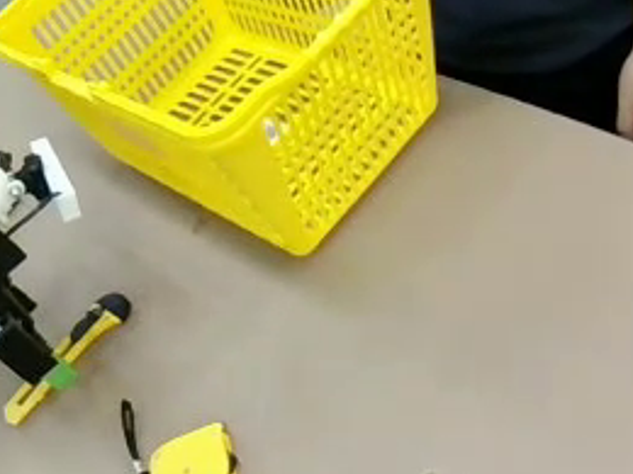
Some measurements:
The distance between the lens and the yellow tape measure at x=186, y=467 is 599 mm.
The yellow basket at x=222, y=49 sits 904 mm from the camera.
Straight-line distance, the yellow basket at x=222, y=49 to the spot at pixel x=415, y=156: 276 mm.
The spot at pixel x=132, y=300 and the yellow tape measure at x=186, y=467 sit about 195 mm from each other.
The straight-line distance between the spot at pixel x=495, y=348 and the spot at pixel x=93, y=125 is 404 mm.
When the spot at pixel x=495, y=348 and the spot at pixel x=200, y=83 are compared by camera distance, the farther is the spot at pixel x=200, y=83.
